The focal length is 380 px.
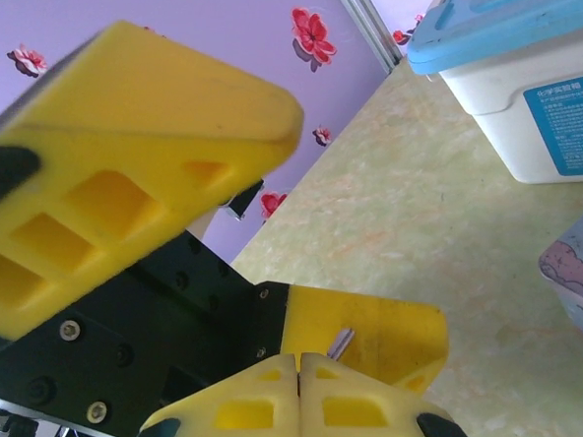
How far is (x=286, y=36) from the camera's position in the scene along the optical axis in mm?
722

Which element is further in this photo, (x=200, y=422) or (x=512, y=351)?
(x=512, y=351)

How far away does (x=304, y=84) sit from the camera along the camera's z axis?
75.6cm

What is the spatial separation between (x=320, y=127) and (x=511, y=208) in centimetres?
48.2

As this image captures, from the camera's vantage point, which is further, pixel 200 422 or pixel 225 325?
pixel 225 325

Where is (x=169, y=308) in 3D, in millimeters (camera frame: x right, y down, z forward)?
(-41, 30, 129)

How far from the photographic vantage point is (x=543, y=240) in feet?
1.069

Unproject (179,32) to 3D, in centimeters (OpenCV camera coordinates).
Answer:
(-18.4, -30.6, 63.2)

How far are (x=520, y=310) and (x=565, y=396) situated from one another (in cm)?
6.9

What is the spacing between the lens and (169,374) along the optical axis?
0.402ft

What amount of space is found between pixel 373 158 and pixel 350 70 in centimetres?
30.5

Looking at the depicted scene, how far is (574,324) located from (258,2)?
676mm

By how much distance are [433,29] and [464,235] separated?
0.642 feet

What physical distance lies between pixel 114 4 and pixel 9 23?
0.471 feet

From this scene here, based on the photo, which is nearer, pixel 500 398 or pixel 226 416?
pixel 226 416

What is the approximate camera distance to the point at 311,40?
29.43 inches

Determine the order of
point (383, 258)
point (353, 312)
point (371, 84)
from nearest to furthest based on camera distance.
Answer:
point (353, 312) < point (383, 258) < point (371, 84)

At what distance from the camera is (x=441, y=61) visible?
11.01 inches

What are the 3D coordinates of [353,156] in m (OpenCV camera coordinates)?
(0.102, -0.103, 0.635)

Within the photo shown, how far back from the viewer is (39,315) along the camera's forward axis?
0.209 feet

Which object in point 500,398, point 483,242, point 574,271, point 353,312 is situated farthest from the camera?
point 483,242

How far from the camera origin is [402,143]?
565 mm

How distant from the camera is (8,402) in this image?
0.264 feet
